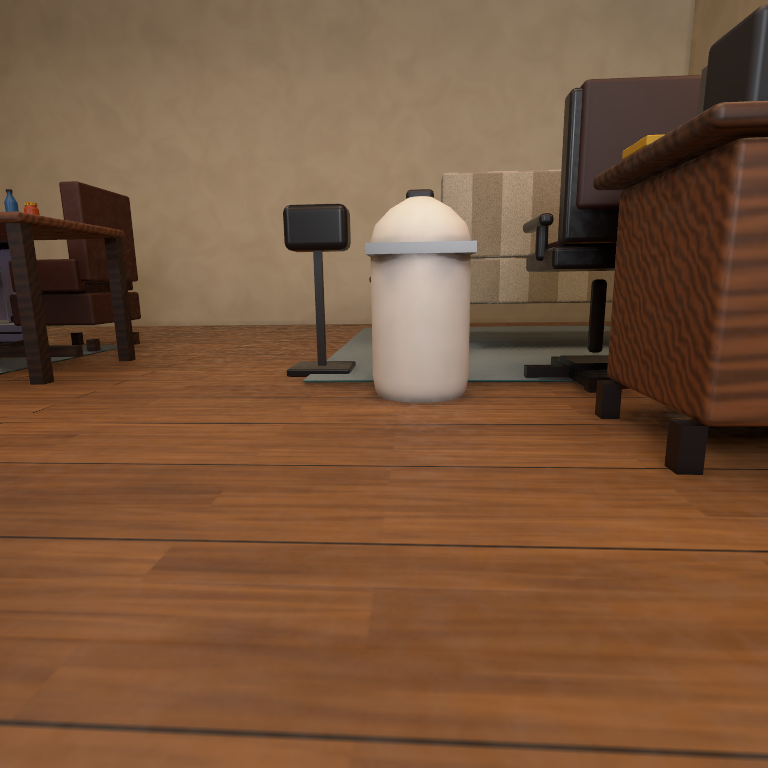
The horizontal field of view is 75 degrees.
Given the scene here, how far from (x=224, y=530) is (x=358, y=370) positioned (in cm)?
169.2

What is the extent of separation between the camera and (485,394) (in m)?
2.07

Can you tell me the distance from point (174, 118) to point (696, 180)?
583.5cm

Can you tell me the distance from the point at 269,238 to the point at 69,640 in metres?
5.50

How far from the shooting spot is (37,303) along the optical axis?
2.39 m

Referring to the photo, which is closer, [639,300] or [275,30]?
[639,300]

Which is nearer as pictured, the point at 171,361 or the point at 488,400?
the point at 488,400

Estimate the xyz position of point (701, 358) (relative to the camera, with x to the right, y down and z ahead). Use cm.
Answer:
(73.2, -5.9, 115.7)

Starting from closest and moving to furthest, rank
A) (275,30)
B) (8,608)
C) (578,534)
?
(8,608) → (578,534) → (275,30)

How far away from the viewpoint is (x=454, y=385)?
1.96 meters

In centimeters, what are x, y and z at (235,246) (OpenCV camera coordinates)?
(-170.0, -157.4, 575.2)

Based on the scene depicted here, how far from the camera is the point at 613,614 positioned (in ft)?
2.29

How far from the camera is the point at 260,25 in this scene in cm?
528.5

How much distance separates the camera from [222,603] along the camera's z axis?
2.408 ft

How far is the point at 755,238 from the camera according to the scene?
106.0 cm

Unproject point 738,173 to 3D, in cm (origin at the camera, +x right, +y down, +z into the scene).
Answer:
(73.4, -43.6, 104.0)

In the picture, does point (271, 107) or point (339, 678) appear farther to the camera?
point (271, 107)

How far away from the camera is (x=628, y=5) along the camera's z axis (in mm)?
5035

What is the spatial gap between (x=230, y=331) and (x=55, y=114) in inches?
128.73

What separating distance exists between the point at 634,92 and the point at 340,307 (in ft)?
13.94

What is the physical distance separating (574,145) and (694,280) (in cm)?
93.8

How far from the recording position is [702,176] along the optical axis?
115.2 centimetres

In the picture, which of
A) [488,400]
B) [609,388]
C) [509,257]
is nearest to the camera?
[609,388]
